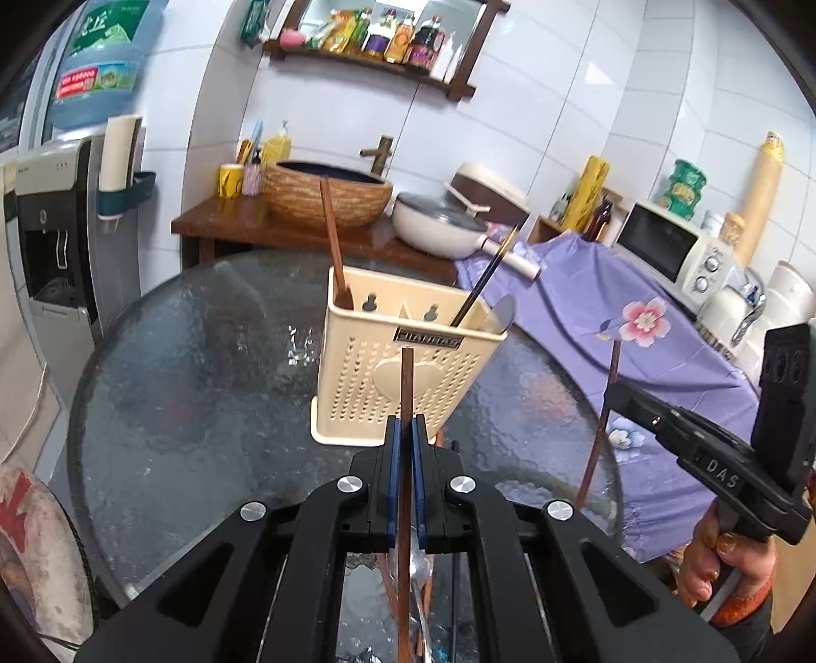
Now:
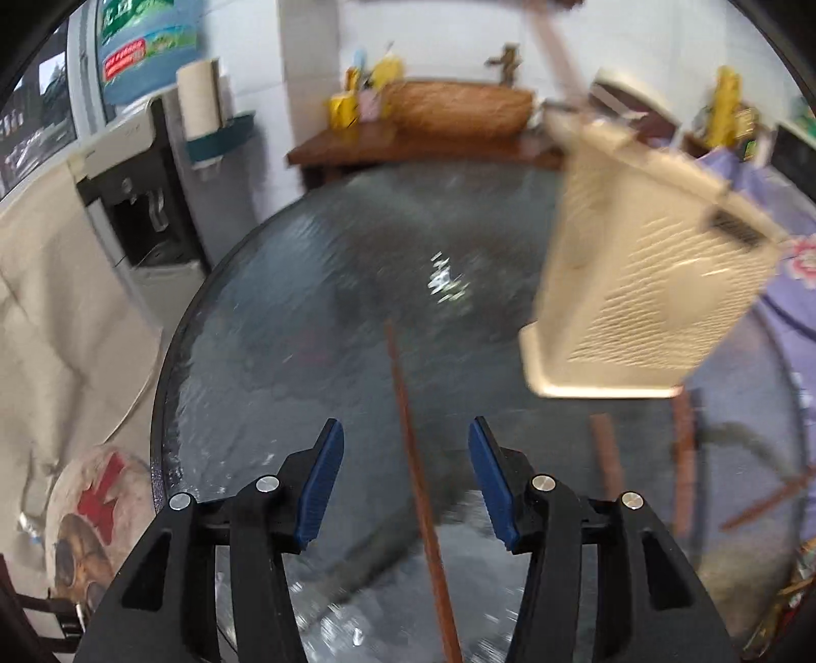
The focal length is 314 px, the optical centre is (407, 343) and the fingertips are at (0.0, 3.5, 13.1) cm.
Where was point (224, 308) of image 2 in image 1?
[112, 368]
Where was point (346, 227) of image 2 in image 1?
[207, 309]
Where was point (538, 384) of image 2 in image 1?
[314, 435]
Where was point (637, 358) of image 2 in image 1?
[378, 419]
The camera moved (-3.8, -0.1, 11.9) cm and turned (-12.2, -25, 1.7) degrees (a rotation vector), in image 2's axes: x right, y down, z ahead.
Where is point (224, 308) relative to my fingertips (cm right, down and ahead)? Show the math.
Same point in image 1: (112, 368)
Lens distortion: too large to triangulate
Estimated depth ≈ 25.0 cm
Right of the camera ≈ -16.7 cm
Down from the camera ≈ -3.2 cm
From the fingertips = (right, down, depth) - fingertips = (-16.7, -3.2, 25.0) - (0.0, 3.5, 13.1) = (-16.7, -6.7, 11.9) cm
Would closing now pinch that exact spot? no
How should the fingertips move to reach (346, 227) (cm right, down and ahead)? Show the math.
Same point in image 1: (207, 309)
Lens distortion: too large to triangulate
Estimated depth ≈ 33.1 cm
Right of the camera ≈ -6.9 cm
Down from the camera ≈ -13.0 cm
From the fingertips = (right, down, depth) - fingertips = (-6.9, -13.0, 33.1) - (0.0, 3.5, 13.1) = (-6.9, -16.5, 20.0) cm
Would closing now pinch that exact spot? no
